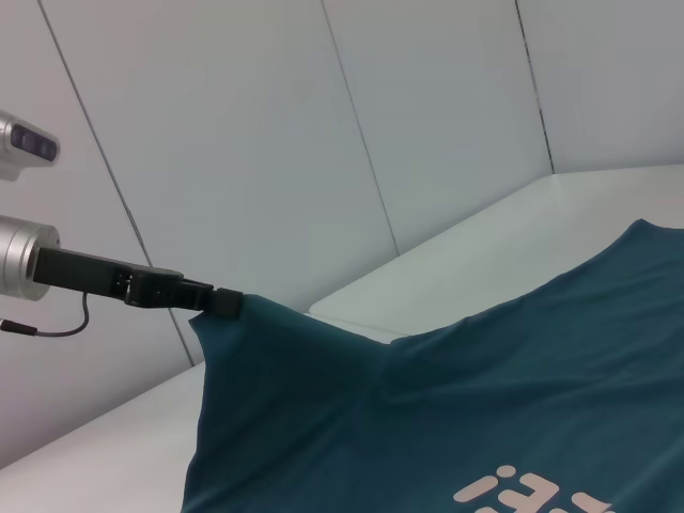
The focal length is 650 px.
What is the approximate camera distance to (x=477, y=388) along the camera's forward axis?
572 mm

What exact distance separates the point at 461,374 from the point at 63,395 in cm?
52.3

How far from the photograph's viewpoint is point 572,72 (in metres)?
1.13

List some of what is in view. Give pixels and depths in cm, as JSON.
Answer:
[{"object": "shirt", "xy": [481, 386], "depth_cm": 57.6}]

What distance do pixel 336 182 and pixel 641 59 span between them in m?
0.51

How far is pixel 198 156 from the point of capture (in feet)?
2.94

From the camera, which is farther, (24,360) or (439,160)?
(439,160)

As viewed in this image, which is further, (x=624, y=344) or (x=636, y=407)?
(x=624, y=344)

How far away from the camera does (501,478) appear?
1.504 feet

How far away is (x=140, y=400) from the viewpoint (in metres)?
0.85

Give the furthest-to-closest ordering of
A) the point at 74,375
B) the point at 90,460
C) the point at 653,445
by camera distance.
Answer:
1. the point at 74,375
2. the point at 90,460
3. the point at 653,445

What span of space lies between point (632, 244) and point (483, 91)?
0.48 metres

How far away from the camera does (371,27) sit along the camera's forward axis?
101.7cm

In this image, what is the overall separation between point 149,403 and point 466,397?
445 mm

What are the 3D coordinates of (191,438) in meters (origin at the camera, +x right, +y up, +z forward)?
(-0.166, -0.191, 0.692)

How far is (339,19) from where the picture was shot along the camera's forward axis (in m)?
0.99

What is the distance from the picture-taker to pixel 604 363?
1.832ft

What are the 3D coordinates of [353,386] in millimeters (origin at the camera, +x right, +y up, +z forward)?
(5, -118, 600)
